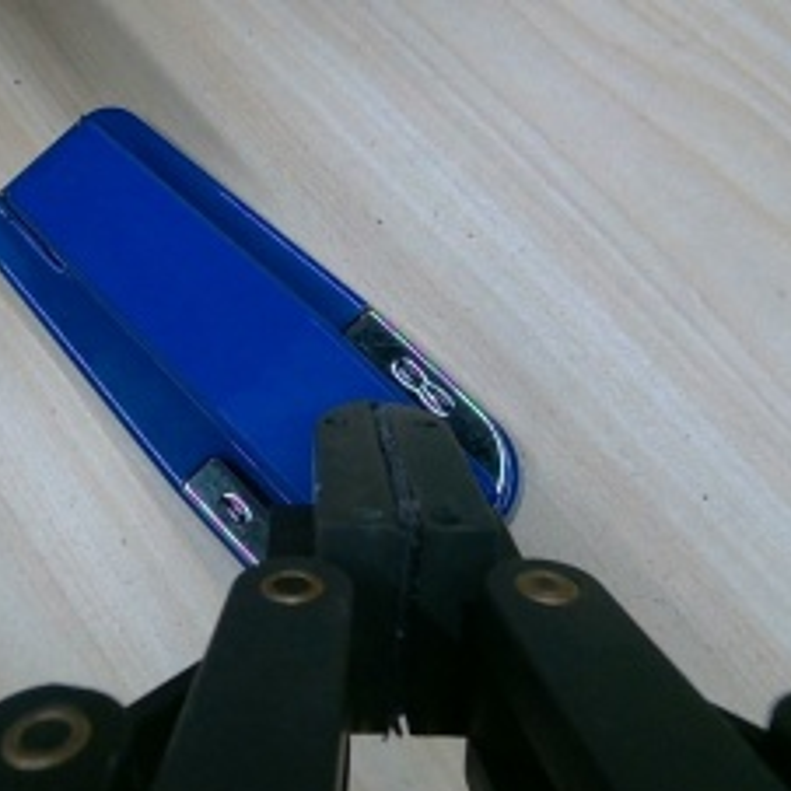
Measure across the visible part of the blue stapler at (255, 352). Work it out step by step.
Physical span ≈ 5.3 cm
Edges: (152, 456), (330, 278)
Span in the image = √((330 − 152)² + (456 − 278)²) = 252 px
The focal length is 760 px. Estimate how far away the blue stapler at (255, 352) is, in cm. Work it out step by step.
Distance from the camera = focal length × physical span ÷ span in the image = 760 × 5.3 ÷ 252 = 16.0 cm
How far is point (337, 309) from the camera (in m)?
0.160
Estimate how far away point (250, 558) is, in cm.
14.3
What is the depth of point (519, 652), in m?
0.062
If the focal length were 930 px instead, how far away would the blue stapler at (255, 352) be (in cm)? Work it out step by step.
Distance from the camera = focal length × physical span ÷ span in the image = 930 × 5.3 ÷ 252 = 19.6 cm
